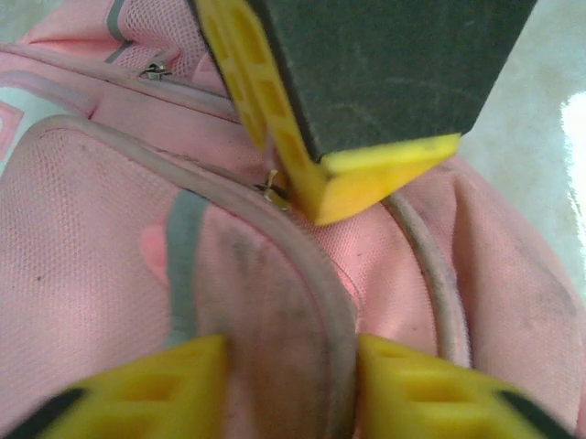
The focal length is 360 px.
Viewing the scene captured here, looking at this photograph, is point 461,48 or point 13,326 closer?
point 461,48

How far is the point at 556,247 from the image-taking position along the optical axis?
6.19 inches

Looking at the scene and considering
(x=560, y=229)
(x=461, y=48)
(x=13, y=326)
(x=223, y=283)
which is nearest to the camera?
(x=461, y=48)

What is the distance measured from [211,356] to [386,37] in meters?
0.071

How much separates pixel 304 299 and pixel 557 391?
0.285ft

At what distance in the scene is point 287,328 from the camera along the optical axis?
0.085 meters

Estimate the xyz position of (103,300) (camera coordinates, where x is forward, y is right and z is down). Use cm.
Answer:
(11.1, -5.7, 2.4)

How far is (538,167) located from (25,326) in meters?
0.216

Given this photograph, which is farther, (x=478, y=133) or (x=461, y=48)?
(x=478, y=133)

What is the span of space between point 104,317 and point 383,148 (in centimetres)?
9.7

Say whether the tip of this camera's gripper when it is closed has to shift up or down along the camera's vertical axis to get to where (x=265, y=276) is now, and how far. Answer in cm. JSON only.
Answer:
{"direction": "up", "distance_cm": 2.1}

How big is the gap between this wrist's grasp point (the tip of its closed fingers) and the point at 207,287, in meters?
0.028

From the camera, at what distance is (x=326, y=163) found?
63mm

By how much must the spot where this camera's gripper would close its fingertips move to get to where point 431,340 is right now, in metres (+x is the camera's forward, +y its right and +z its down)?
(0.012, 0.042, 0.001)

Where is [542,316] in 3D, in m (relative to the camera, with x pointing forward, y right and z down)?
(0.111, 0.079, 0.029)

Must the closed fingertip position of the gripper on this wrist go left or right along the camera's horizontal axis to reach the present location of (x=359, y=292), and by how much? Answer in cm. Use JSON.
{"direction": "right", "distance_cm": 2.2}

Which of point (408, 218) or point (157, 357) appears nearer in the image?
point (157, 357)

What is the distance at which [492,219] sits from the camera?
0.389ft

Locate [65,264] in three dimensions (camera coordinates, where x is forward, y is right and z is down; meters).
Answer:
(0.116, -0.072, 0.014)

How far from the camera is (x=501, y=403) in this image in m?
0.060

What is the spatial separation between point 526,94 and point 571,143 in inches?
1.24

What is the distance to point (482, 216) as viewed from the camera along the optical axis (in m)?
0.119

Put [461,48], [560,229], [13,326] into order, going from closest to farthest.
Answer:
[461,48] → [13,326] → [560,229]

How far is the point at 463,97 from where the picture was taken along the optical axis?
0.227 ft

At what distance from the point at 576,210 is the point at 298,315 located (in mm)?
148

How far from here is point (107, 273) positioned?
0.111 meters

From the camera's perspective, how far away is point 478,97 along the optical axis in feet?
0.232
